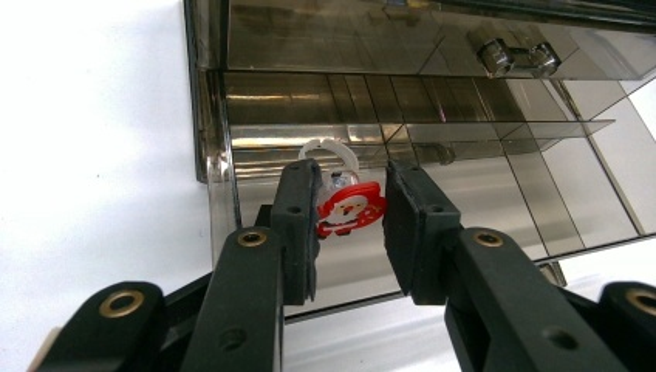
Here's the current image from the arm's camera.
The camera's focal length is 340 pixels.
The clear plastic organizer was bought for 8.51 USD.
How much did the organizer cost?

The organizer cost 8.51 USD.

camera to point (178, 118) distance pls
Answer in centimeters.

17 cm.

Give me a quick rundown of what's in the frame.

A black two-finger gripper reaches in from the bottom of the frame, with a small red and white trinket between its fingertips. Behind it is a smoky transparent plastic organizer with divided compartments and a shiny handle-like fitting near the top right. It all sits on a plain white surface.

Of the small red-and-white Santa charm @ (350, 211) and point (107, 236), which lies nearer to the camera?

The small red-and-white Santa charm @ (350, 211).

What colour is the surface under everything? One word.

White

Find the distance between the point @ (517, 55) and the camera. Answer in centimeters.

13 cm.

